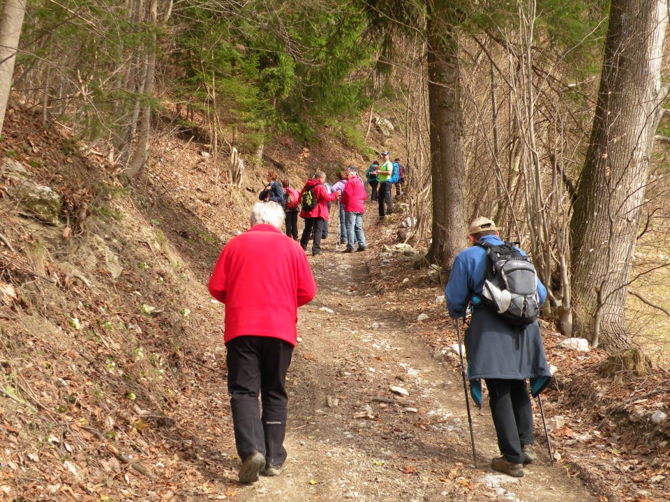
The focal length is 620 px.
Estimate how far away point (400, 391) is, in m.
6.77
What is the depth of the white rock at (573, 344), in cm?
763.7
